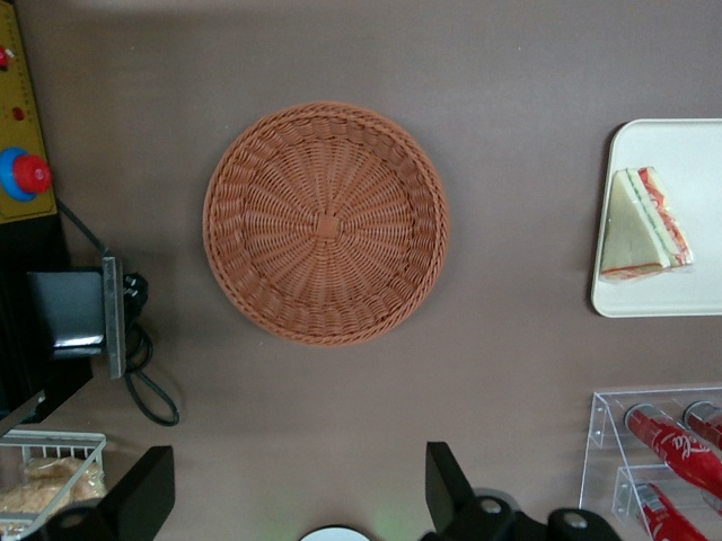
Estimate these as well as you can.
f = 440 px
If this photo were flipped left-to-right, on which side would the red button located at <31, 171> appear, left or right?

right

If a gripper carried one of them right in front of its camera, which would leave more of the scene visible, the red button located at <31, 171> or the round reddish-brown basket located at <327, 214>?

the red button

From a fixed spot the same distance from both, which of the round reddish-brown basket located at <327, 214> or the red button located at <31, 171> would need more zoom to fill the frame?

the red button

